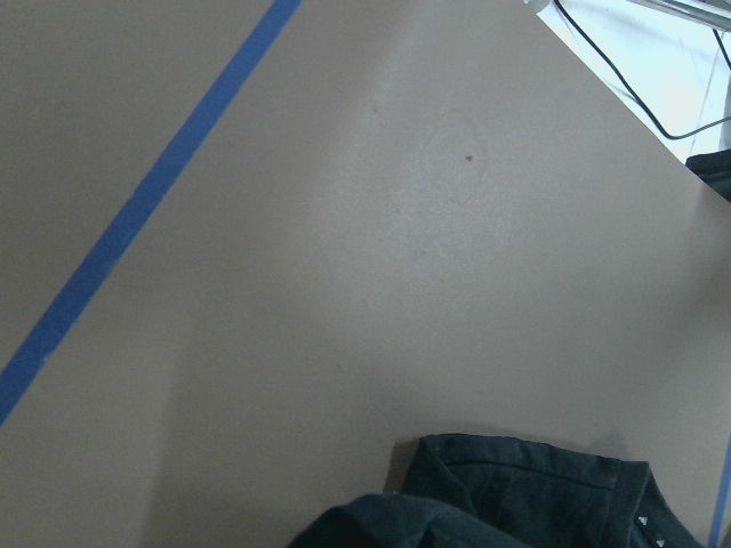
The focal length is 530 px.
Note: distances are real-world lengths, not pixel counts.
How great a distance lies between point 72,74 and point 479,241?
0.201 meters

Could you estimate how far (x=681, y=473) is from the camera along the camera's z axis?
0.338 metres

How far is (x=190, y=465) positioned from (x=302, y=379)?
0.055 meters

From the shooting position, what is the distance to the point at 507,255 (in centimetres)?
29.5

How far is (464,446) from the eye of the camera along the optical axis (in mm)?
256

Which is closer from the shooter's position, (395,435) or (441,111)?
(395,435)

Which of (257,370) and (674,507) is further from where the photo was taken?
(674,507)

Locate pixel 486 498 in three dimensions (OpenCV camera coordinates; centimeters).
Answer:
(5.8, 10.7, 25.7)

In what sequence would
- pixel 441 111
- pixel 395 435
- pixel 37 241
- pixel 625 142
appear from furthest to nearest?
pixel 625 142 > pixel 441 111 > pixel 395 435 > pixel 37 241

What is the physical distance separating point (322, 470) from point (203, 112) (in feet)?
0.532

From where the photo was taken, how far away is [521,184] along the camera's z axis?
0.306 metres

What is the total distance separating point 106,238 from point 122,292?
0.072ft

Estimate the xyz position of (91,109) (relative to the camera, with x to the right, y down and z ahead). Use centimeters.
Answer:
(-10.7, -6.5, 20.6)

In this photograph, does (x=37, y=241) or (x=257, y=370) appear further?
(x=257, y=370)

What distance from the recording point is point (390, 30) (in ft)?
0.907

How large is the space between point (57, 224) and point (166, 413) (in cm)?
8.2

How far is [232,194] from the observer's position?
8.96 inches

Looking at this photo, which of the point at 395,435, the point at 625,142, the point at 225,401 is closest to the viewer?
the point at 225,401

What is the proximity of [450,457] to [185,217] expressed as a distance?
6.38 inches

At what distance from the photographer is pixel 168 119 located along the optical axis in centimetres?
21.9

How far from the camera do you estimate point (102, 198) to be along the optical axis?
204 mm

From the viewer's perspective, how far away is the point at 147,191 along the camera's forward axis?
0.212m

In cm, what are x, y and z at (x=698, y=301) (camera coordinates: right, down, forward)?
(23.1, 1.7, 36.8)
